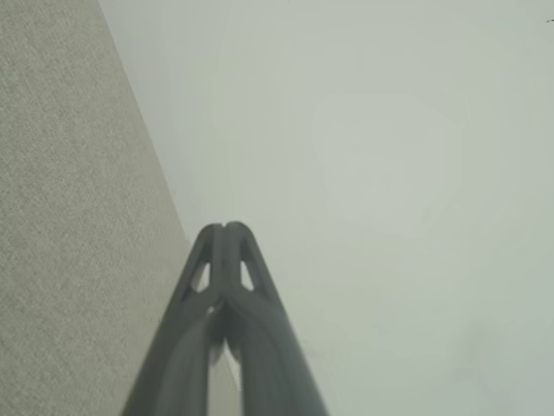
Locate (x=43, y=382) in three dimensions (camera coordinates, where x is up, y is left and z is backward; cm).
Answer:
(-9.0, 12.0, -20.7)

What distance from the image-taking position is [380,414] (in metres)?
1.052

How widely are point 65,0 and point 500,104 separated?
57.8 centimetres

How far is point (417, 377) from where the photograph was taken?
0.972 meters

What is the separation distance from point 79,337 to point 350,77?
490mm

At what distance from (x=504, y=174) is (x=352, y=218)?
24.3 centimetres

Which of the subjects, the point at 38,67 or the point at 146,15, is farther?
the point at 146,15

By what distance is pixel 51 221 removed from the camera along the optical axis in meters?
0.232

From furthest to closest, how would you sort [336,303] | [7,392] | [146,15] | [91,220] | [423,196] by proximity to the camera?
[336,303] > [423,196] > [146,15] > [91,220] > [7,392]

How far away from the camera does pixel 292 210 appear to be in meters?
0.716

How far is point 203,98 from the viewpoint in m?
0.601

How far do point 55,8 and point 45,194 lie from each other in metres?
0.137

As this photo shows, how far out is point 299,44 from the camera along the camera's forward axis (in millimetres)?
566

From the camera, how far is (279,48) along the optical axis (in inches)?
22.38

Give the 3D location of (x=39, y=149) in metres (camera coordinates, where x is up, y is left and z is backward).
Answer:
(0.034, 0.136, -0.230)

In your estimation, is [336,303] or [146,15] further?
[336,303]

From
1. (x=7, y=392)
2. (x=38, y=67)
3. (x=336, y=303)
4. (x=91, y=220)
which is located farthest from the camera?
(x=336, y=303)

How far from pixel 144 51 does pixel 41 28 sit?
0.328m

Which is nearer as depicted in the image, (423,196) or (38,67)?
(38,67)

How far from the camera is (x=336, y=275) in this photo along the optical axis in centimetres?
80.2

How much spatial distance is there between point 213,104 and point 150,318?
36.0cm

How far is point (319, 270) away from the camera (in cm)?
79.3

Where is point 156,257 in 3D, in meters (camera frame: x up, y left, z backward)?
(-0.044, 0.107, -0.370)
